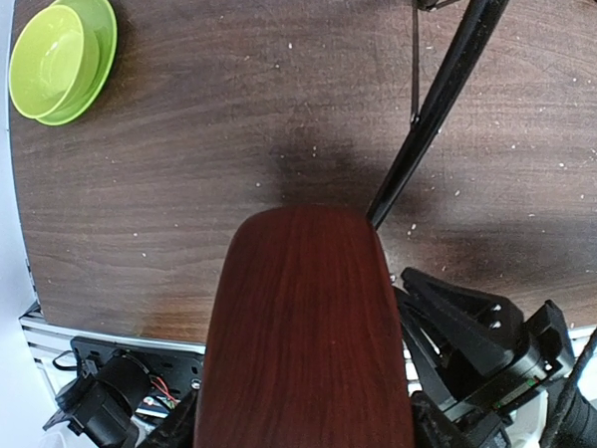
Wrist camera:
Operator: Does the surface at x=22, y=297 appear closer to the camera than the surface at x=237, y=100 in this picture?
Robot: Nope.
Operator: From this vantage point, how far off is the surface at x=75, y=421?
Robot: About 8.2 in.
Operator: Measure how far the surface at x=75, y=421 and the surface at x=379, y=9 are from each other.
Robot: About 17.4 in.
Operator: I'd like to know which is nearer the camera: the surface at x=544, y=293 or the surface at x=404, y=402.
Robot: The surface at x=404, y=402.
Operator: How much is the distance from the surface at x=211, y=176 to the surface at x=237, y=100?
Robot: About 2.9 in.
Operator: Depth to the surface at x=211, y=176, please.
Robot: About 11.7 in.
